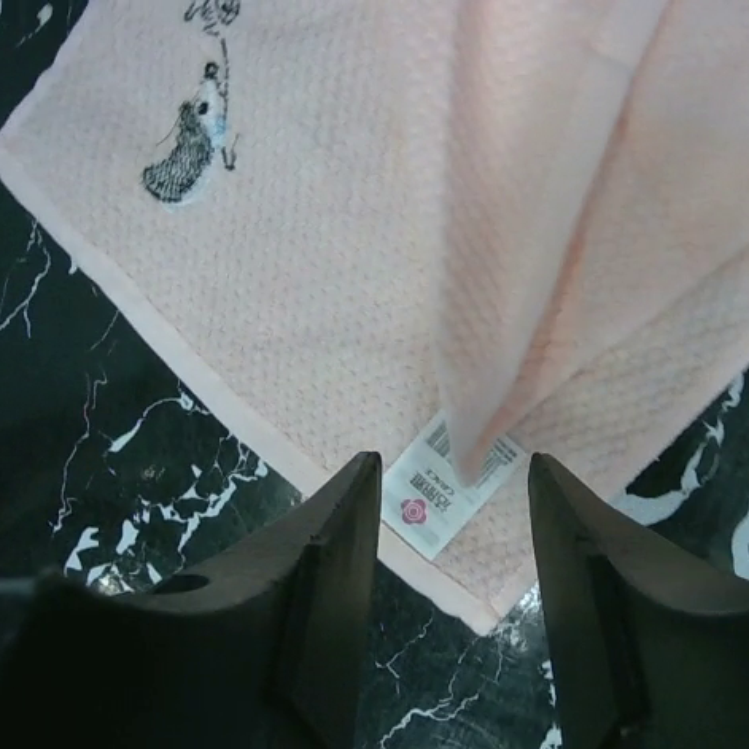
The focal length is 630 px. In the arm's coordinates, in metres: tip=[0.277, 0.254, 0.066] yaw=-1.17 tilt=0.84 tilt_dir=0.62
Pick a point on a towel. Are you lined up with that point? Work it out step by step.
Towel: at (530, 221)
Going straight down, the gripper lands at: (495, 440)
Error right in the picture ~ 0.012 m
Error up in the picture ~ 0.069 m
Picture right, in the arm's axes = (cos(yaw), sin(yaw)) = (cos(-1.17), sin(-1.17)) = (0.390, -0.921)
Picture up, in the arm's axes = (-sin(yaw), cos(yaw)) = (0.921, 0.390)
Move = error right * picture right + error up * picture up = 0.012 * (0.390, -0.921) + 0.069 * (0.921, 0.390) = (0.068, 0.016) m
New position = tip + move = (0.277, 0.254) + (0.068, 0.016) = (0.345, 0.270) m
Distance to move = sqrt(0.068**2 + 0.016**2) = 0.070 m
Lined up (within 0.02 m)? 0.070 >= 0.02, so no
